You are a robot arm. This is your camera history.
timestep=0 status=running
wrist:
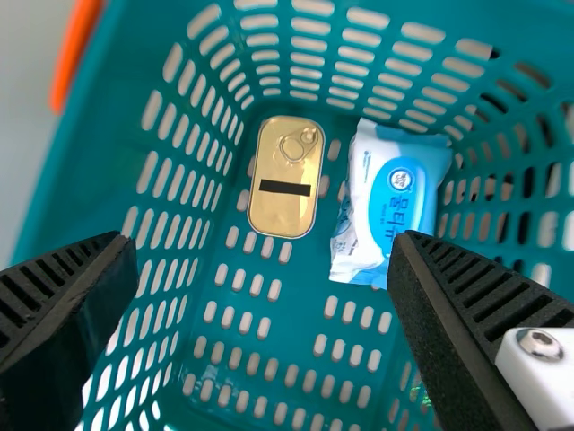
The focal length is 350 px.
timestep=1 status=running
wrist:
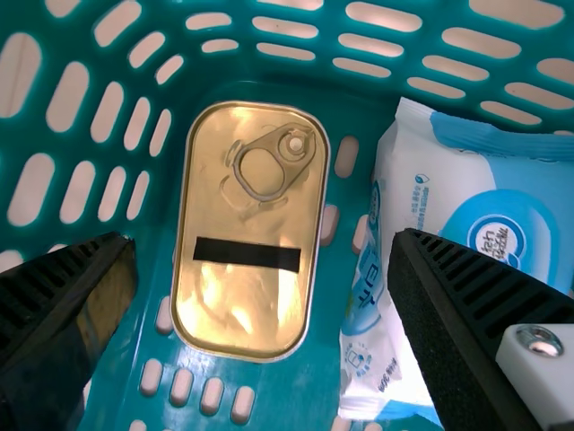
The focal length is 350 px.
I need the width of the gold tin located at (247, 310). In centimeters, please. For the gold tin located at (247, 310), the width is 5.6 cm.
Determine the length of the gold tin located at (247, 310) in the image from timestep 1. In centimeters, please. The overall length of the gold tin located at (247, 310) in the image from timestep 1 works out to 10.1 cm.
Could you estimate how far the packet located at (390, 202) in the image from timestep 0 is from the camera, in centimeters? The camera sees the packet located at (390, 202) in the image from timestep 0 at a depth of 28.5 cm.
